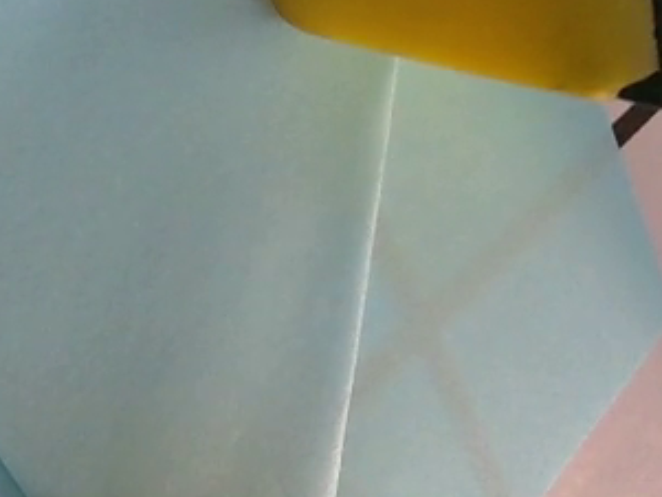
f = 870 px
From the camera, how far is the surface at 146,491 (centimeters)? About 8.0 cm from the camera.
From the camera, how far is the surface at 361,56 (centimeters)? About 9.8 cm from the camera.
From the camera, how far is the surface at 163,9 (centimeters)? About 8.2 cm from the camera.
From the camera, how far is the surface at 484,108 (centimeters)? About 11.2 cm from the camera.
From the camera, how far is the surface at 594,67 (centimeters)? About 6.7 cm from the camera.
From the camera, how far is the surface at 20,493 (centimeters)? About 7.2 cm from the camera.
